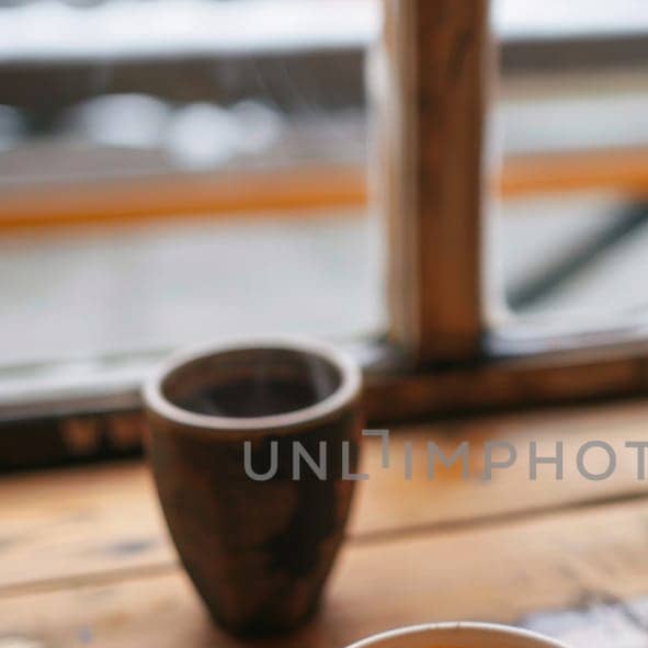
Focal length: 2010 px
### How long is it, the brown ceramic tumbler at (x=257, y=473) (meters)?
0.105 meters

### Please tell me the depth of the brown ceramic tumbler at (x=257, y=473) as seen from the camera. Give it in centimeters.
71.1 centimeters

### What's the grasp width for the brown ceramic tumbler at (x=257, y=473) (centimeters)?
7.3 centimeters

